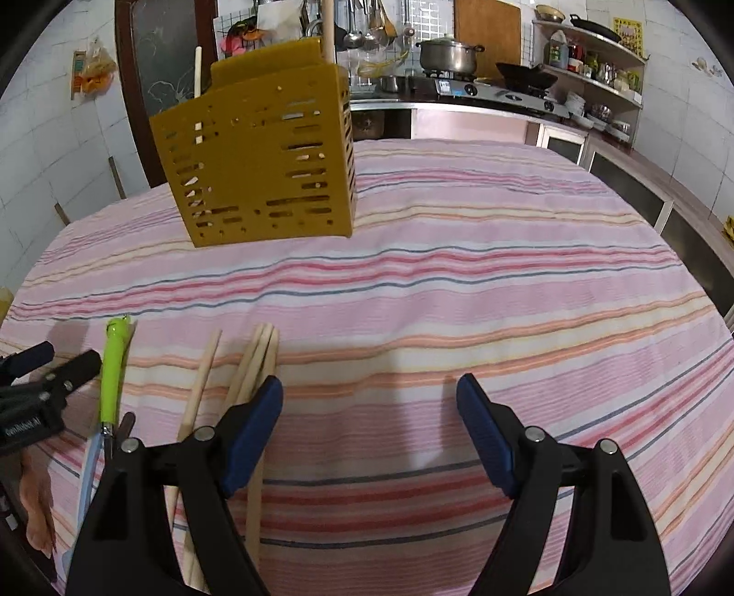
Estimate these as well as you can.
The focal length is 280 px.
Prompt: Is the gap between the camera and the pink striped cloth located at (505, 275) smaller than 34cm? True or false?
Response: true

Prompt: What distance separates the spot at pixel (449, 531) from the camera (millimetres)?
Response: 80

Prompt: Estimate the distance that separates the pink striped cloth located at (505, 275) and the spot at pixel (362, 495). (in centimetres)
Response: 15.5

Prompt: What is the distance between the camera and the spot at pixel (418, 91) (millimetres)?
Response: 967

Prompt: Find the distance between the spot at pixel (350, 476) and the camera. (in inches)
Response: 3.9

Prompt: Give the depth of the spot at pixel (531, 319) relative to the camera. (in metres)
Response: 0.147

